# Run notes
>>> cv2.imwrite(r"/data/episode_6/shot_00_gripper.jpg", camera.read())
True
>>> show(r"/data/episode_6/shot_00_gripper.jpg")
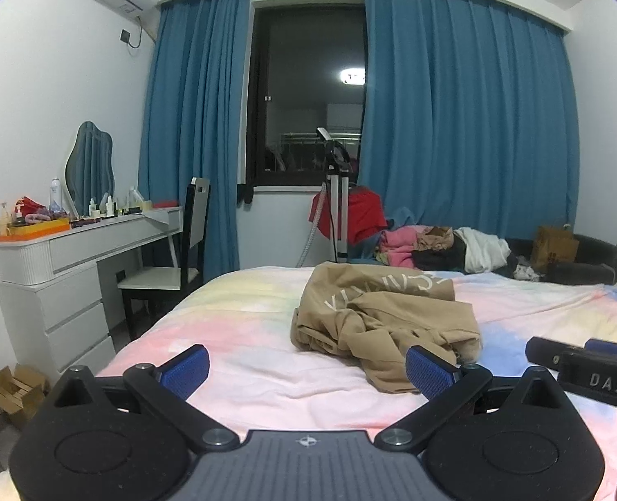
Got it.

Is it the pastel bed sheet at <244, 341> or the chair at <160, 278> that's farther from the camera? That would be the chair.
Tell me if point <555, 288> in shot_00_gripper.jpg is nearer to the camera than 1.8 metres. Yes
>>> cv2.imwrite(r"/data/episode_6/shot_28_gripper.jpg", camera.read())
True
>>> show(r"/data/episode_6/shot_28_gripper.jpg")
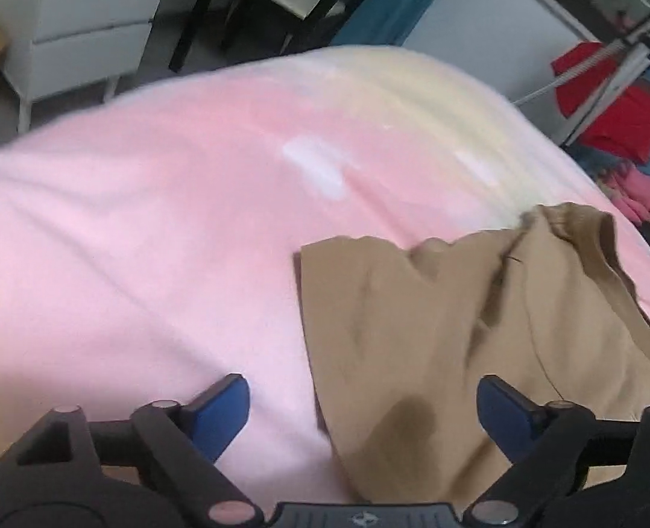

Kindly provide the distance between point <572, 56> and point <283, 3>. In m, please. Looks like 0.96 metres.
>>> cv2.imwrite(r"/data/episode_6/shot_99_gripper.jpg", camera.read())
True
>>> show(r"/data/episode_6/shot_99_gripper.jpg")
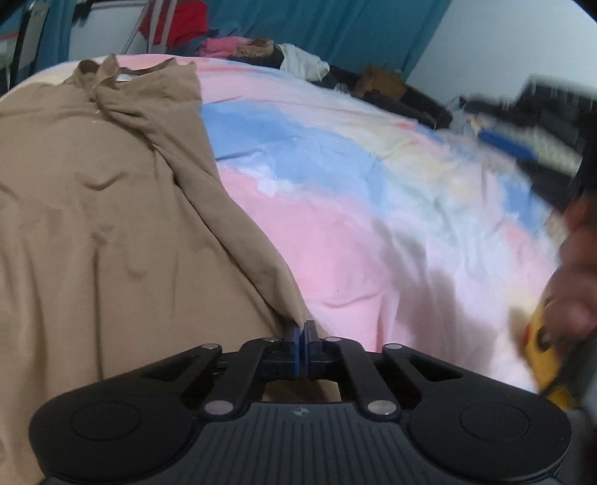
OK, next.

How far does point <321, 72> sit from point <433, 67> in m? ~1.22 metres
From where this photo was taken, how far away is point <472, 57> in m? 1.38 metres or so.
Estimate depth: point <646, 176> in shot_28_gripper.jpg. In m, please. It's 1.26 metres away.
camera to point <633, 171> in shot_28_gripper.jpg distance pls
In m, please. Approximately 1.26 metres.
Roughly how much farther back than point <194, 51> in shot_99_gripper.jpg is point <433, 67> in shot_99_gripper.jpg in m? About 0.55 metres further away.
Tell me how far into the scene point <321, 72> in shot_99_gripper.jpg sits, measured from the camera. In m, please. That's 1.24 metres.
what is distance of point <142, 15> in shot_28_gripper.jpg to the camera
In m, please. I'd say 0.99 metres.
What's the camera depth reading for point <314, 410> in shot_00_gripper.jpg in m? It's roughly 0.35 metres from the lens.
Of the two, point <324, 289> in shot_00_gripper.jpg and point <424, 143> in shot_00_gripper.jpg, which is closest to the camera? Pretty sure it's point <324, 289> in shot_00_gripper.jpg.
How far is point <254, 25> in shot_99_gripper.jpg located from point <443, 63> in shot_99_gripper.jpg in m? About 1.44 metres, straight-line.
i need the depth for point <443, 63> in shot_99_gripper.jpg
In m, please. It's 1.63 metres away.
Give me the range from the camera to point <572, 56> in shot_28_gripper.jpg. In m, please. The camera is 1.28 metres from point <572, 56> in shot_28_gripper.jpg.
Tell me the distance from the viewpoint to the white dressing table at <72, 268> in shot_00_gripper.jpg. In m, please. 1.01 metres, roughly.
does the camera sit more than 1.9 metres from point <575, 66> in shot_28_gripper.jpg No
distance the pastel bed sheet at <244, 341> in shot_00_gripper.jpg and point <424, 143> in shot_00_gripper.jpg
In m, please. Roughly 1.76 metres.
